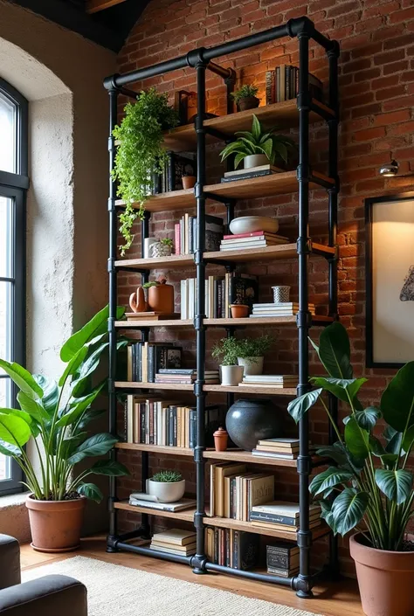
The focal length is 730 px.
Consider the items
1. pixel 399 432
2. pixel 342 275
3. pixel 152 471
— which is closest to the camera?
pixel 399 432

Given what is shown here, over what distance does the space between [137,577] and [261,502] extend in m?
0.79

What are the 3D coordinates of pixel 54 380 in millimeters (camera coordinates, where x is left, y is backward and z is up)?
(1017, -4871, -484)

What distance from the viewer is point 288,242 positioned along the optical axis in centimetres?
422

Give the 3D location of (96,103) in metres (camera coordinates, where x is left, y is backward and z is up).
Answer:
(0.78, -5.13, 1.44)

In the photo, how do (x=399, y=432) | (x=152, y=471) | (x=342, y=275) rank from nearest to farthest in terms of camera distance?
(x=399, y=432), (x=342, y=275), (x=152, y=471)

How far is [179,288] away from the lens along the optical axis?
15.9ft

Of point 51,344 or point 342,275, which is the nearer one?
point 342,275

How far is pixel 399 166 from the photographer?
3.94 meters

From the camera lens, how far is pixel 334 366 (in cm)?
358

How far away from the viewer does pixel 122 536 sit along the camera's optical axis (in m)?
4.57

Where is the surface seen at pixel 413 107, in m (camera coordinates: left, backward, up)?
(-1.10, -3.90, 1.07)

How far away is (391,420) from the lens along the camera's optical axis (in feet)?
11.2

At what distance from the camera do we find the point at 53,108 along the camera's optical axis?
5.05 m

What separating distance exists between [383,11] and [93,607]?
3.46 metres

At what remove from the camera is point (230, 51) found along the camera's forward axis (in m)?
4.10

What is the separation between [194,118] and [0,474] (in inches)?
104

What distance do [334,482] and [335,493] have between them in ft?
1.69

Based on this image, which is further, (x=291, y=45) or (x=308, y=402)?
(x=291, y=45)

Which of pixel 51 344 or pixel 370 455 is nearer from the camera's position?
pixel 370 455

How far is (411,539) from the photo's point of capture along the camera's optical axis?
3553 millimetres

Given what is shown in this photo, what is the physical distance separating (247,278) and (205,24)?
175 centimetres

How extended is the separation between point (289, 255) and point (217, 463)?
4.21 feet
